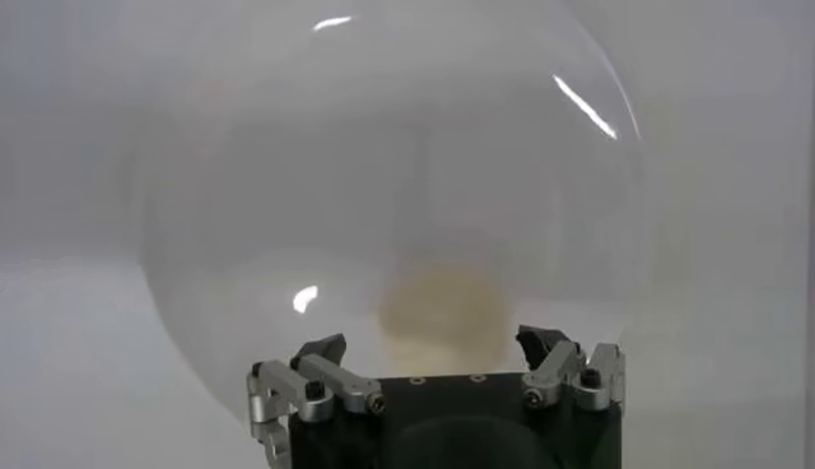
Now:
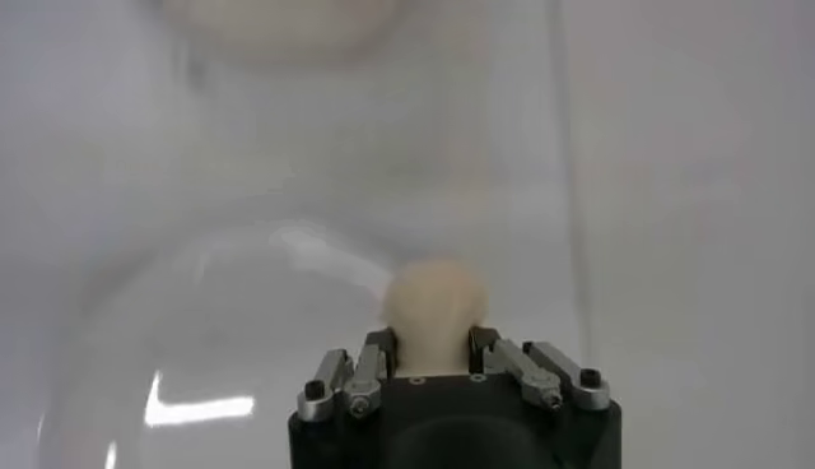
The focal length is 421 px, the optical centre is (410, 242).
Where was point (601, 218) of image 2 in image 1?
out of view
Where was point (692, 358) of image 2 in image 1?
out of view
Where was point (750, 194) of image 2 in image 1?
out of view
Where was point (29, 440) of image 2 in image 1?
[134, 221]
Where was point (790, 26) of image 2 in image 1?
out of view
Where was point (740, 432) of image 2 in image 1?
out of view
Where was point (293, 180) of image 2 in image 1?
out of view
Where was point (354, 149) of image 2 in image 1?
out of view
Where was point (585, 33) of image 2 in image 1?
out of view
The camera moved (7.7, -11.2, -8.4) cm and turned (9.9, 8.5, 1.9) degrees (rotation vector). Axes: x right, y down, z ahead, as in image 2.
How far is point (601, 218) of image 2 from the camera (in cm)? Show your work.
Same point in image 1: out of view, so can't triangulate
Depth by eye ≈ 48.9 cm
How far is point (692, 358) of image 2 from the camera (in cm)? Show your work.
Same point in image 1: out of view, so can't triangulate
Depth by eye ≈ 50.6 cm
